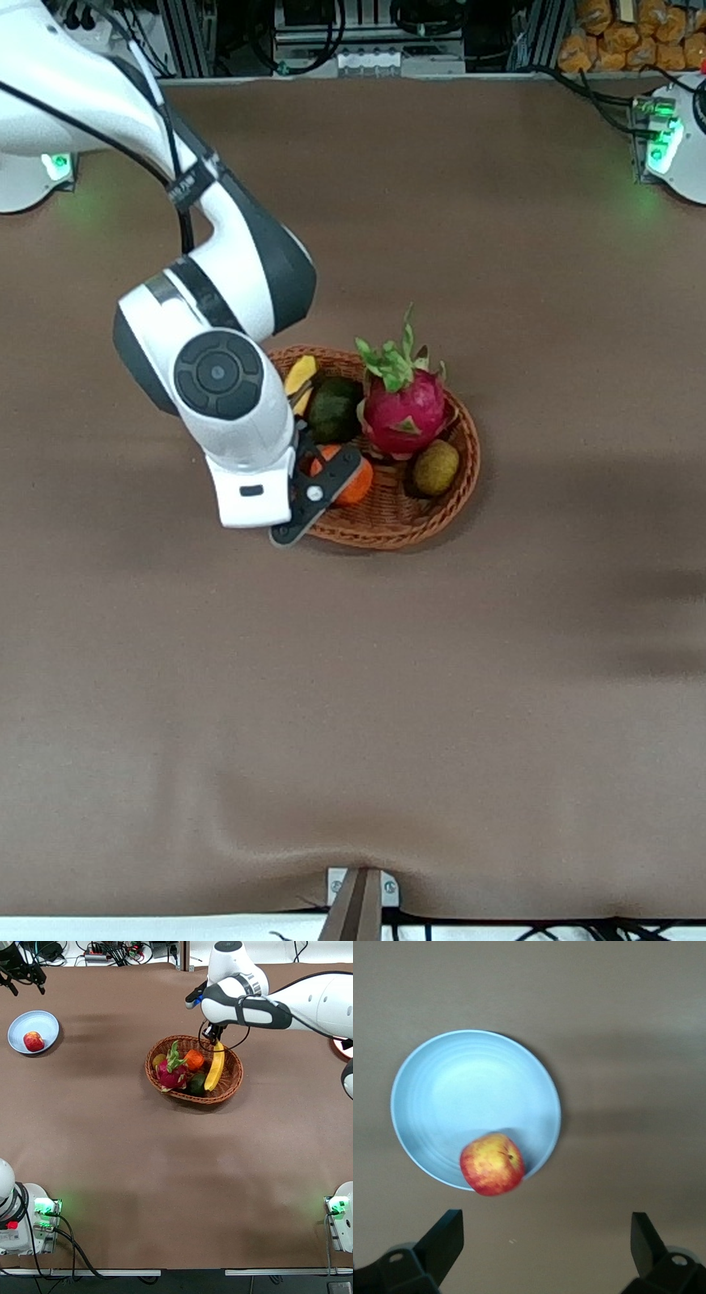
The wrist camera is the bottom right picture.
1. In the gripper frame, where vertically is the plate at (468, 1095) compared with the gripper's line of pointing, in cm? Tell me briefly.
I'd say 7.6 cm up.
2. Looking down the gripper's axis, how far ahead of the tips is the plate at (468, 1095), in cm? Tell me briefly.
The plate at (468, 1095): 19.6 cm.
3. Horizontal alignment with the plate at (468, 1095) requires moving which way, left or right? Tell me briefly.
I'm going with left.
